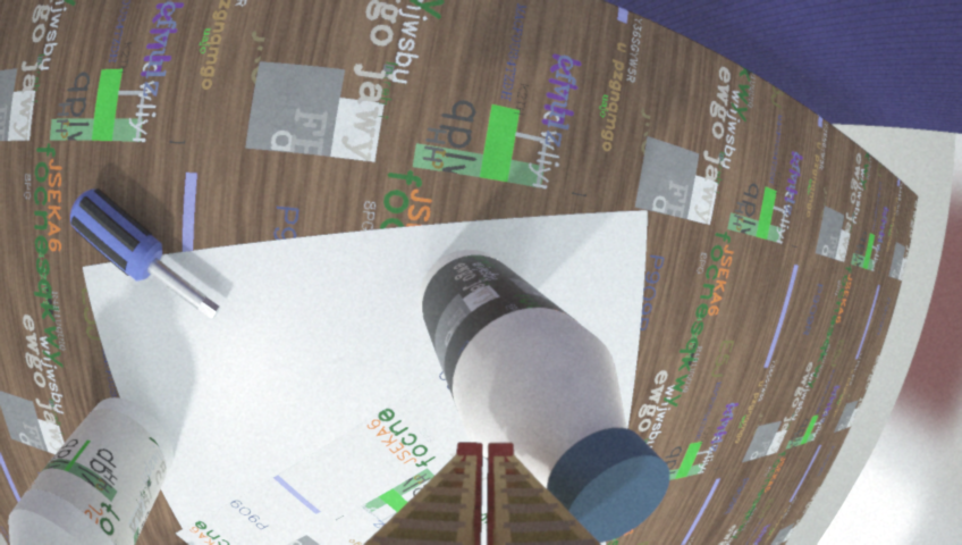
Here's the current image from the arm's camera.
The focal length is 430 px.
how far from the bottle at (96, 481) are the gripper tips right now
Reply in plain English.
My estimate: 22 centimetres.
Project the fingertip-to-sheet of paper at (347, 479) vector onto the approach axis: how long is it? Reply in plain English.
Roughly 13 centimetres ahead of the tips.
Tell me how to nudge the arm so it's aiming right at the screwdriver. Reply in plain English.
That's 18 centimetres left and 5 centimetres up.
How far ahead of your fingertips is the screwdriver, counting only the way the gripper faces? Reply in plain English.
Close to 8 centimetres.
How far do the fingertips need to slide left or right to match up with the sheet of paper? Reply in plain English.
Something like 9 centimetres left.
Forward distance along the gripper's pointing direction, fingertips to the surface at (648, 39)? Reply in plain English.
18 centimetres ahead.
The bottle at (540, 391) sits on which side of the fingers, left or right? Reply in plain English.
Hmm, right.
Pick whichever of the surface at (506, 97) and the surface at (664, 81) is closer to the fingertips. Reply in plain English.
The surface at (506, 97) is the closer one.
